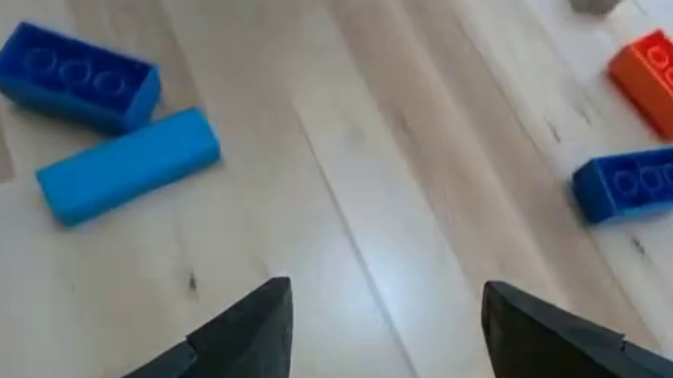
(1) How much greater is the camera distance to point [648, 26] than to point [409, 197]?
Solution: 8.1 centimetres
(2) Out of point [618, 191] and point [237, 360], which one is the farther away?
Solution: Point [618, 191]
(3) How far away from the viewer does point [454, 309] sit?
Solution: 22.8 centimetres
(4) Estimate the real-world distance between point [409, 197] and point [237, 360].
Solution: 18.9 centimetres
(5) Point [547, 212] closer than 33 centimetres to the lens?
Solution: Yes
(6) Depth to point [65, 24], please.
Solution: 25.7 centimetres
